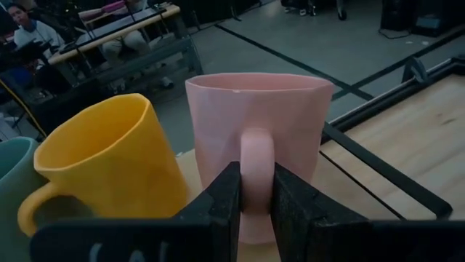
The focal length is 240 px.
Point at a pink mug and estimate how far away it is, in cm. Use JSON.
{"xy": [259, 111], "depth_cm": 10.9}
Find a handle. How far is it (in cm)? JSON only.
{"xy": [47, 192], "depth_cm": 15.5}
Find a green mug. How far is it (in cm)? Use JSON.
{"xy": [22, 181], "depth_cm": 16.3}
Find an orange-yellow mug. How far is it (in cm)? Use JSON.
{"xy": [105, 160], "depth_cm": 14.8}
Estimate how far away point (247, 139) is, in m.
0.103
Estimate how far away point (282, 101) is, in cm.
10.8
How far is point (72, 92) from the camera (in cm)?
220.8
